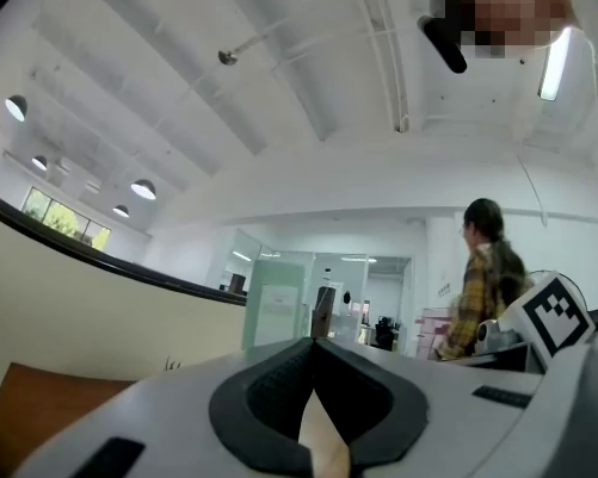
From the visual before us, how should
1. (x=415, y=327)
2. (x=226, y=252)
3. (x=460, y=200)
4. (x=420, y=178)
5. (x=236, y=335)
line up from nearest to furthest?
(x=236, y=335)
(x=460, y=200)
(x=420, y=178)
(x=415, y=327)
(x=226, y=252)

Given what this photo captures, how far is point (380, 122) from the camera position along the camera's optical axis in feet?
7.343

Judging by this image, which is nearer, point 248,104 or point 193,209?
point 248,104

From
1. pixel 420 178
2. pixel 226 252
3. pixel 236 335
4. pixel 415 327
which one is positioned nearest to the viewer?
pixel 236 335

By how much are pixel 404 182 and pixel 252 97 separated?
2.522m

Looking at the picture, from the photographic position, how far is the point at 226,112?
2.666 meters

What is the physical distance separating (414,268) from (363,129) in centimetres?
263.7

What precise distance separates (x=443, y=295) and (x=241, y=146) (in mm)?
4067

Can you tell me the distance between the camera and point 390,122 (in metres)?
1.938

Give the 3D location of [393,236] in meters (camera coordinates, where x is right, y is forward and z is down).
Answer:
(1.962, 3.470, -0.065)

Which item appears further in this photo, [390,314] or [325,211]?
[390,314]

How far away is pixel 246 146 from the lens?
10.478 ft

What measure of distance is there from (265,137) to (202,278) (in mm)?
2791

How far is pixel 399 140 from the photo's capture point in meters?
2.000

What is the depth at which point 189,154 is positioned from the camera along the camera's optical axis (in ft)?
11.327

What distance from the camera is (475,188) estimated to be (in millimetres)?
1323

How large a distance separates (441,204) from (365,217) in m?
0.823

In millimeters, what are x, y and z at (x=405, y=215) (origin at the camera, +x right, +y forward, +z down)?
(1132, 1741, -268)

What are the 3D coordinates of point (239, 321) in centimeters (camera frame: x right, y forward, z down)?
(-23.4, 64.3, 31.5)

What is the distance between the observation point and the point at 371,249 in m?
3.571

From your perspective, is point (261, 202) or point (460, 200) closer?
point (460, 200)

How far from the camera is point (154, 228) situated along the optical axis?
15.759ft

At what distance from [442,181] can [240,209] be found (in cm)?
279.3
